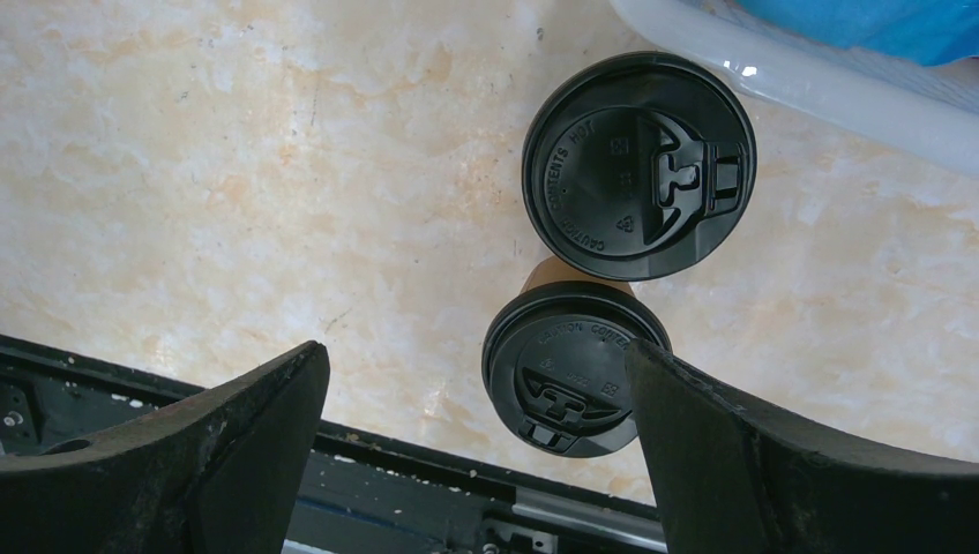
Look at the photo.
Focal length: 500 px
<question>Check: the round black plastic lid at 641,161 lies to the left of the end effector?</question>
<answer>No</answer>
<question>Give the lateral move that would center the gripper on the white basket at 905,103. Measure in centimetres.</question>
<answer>Probably 13.9 centimetres to the right.</answer>
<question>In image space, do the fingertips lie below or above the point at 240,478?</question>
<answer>In the 2D image, the fingertips are above the point at 240,478.</answer>
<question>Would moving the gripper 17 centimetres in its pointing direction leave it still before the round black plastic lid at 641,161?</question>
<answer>No</answer>
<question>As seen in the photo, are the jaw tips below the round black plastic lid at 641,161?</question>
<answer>Yes.</answer>
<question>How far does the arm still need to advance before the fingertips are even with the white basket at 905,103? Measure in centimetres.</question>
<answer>6.6 centimetres along the approach axis.</answer>
